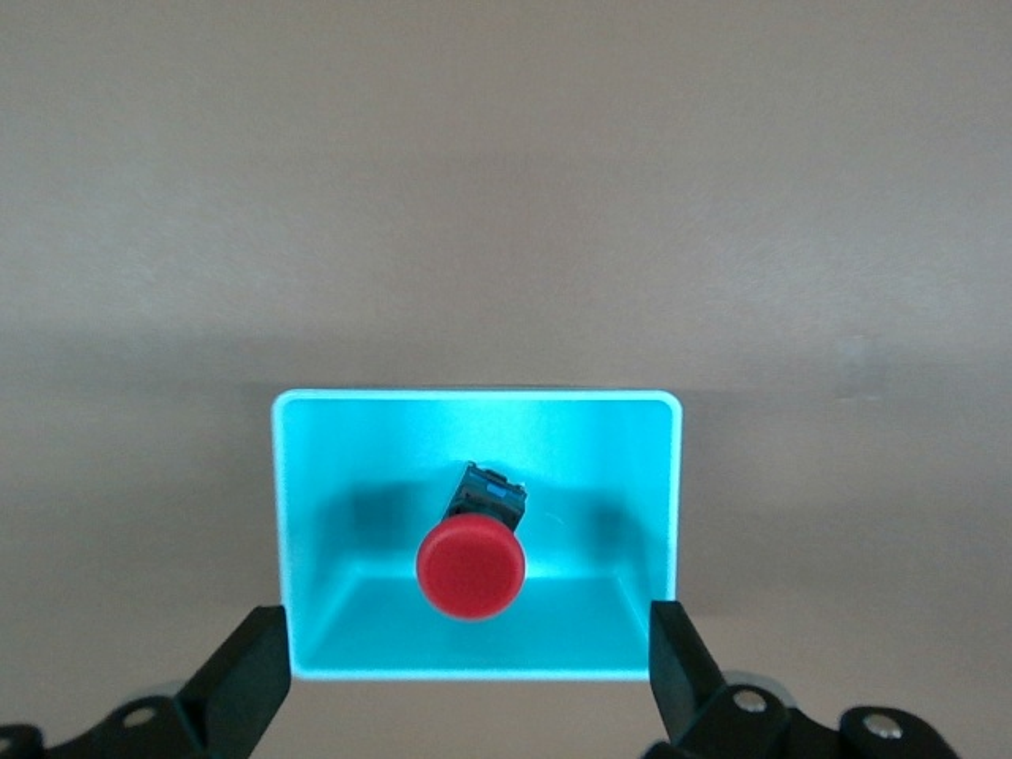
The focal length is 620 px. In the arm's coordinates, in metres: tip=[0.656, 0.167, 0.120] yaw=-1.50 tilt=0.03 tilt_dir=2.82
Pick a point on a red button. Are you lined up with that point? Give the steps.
Red button: at (472, 565)
Going straight down, the gripper lands at: (482, 551)
Error right in the image ~ -0.003 m
Error up in the image ~ -0.005 m
Image right, in the arm's axes = (cos(yaw), sin(yaw)) = (cos(-1.50), sin(-1.50)) = (0.071, -0.997)
Image up, in the arm's axes = (-sin(yaw), cos(yaw)) = (0.997, 0.071)
Move = error right * image right + error up * image up = -0.003 * (0.071, -0.997) + (-0.005) * (0.997, 0.071) = (-0.005, 0.003) m
Target = tip + move = (0.656, 0.167) + (-0.005, 0.003) = (0.651, 0.170) m
Distance to move = sqrt((-0.005)**2 + 0.003**2) = 0.006 m
Lined up (within 0.02 m)? 0.006 < 0.02, so yes
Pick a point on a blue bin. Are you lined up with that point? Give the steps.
Blue bin: at (370, 462)
Going straight down, the gripper lands at: (482, 551)
Error right in the image ~ -0.058 m
Error up in the image ~ 0.011 m
Image right, in the arm's axes = (cos(yaw), sin(yaw)) = (cos(-1.50), sin(-1.50)) = (0.071, -0.997)
Image up, in the arm's axes = (-sin(yaw), cos(yaw)) = (0.997, 0.071)
Move = error right * image right + error up * image up = -0.058 * (0.071, -0.997) + 0.011 * (0.997, 0.071) = (0.007, 0.059) m
Target = tip + move = (0.656, 0.167) + (0.007, 0.059) = (0.663, 0.226) m
Distance to move = sqrt(0.007**2 + 0.059**2) = 0.059 m
Lined up (within 0.02 m)? 0.059 >= 0.02, so no
